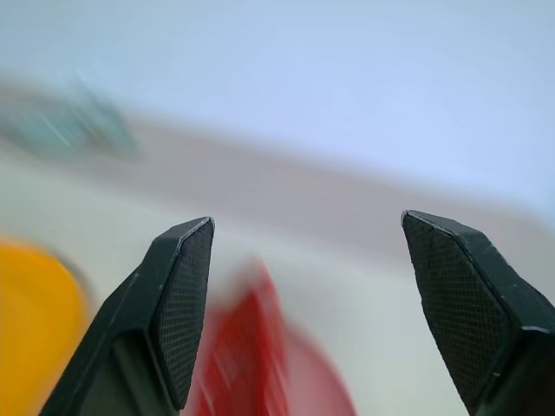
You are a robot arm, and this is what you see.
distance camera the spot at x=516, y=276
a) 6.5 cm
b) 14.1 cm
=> a)
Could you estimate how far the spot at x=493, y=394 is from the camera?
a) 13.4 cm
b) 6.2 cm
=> b)
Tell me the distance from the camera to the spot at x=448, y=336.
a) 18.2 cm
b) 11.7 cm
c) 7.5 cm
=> c)
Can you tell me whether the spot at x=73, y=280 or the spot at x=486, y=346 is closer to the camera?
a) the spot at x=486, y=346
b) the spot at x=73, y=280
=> a)
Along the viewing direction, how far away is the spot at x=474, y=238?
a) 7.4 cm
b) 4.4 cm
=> a)
